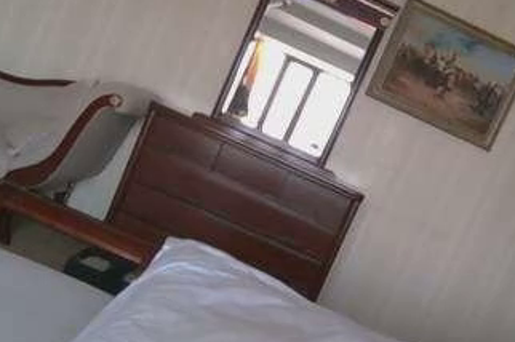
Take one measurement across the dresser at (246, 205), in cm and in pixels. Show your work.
Physical size ≈ 113.3 cm
Edge pixels: (131, 159), (340, 244)
Apparent size = √((340 - 131)² + (244 - 159)²) = 226 px
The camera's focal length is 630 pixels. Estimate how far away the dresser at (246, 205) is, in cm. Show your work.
Distance from the camera = focal length × physical size / apparent size = 630 × 113.3 / 226 = 315.8 cm
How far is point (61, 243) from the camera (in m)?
3.241
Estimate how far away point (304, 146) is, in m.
3.591
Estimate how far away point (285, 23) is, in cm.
347.5
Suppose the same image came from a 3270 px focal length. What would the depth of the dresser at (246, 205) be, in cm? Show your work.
Distance from the camera = focal length × physical size / apparent size = 3270 × 113.3 / 226 = 1639.3 cm
